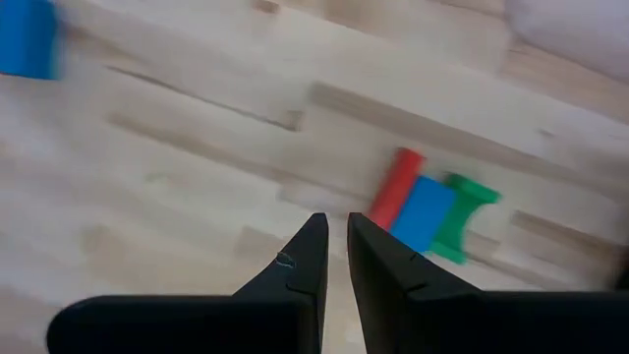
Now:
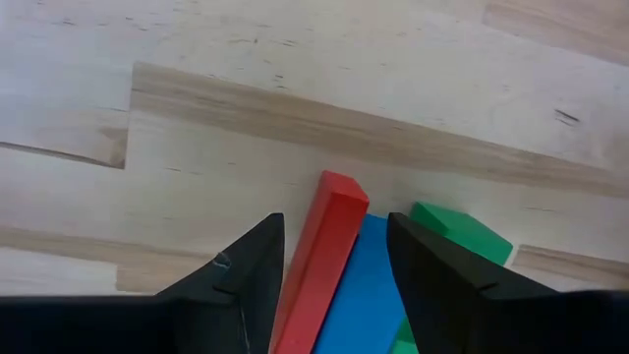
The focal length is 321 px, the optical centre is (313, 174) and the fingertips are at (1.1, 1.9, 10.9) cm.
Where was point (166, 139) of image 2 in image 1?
[322, 119]
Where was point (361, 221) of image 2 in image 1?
[417, 178]
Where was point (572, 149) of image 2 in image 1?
[549, 154]
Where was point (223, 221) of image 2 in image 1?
[341, 167]
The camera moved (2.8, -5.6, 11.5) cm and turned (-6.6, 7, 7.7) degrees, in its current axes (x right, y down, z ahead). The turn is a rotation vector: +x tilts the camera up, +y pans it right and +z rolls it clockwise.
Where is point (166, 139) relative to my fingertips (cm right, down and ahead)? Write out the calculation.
Match in image 1: (322, 119)
Lens distortion: small
Without the rotation = (322, 119) rotated by (6.6, -7, -7.7) degrees = (272, 82)
Parallax in x = 272 - 166 = 106 px
Pixels from centre = 272 - 313 = -41 px
Depth = (focal length * move right - pixels from centre * move ahead) / parallax = (321 * 2.8 - (-41) * 11.5) / 106 = (898.8 - (-471.5)) / 106 = 1370.3 / 106 = 12.9 cm
Right of the camera = (x - centre x) * depth / focal length = (166 - 313) * 12.9 / 321 = -5.9 cm
Down from the camera = (y - centre y) * depth / focal length = (139 - 174) * 12.9 / 321 = -1.4 cm
From the fingertips = (right, down, depth) - fingertips = (-5.9, -1.4, 12.9) - (1.1, 1.9, 10.9) = (-7.0, -3.3, 2.0) cm
Between the fingers? no
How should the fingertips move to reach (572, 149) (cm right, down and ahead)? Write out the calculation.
Match in image 1: (549, 154)
Lens distortion: small
Without the rotation = (549, 154) rotated by (6.6, -7, -7.7) degrees = (490, 92)
Parallax in x = 490 - 572 = -82 px
Pixels from centre = 490 - 313 = 177 px
Depth = (focal length * move right - pixels from centre * move ahead) / parallax = (321 * 2.8 - 177 * 11.5) / (-82) = (898.8 - 2035.5) / (-82) = -1136.7 / (-82) = 13.9 cm
Right of the camera ≈ 11.4 cm
Down from the camera ≈ -1.1 cm
From the fingertips = (right, down, depth) - fingertips = (11.4, -1.1, 13.9) - (1.1, 1.9, 10.9) = (10.3, -3.0, 3.0) cm
Between the fingers? no
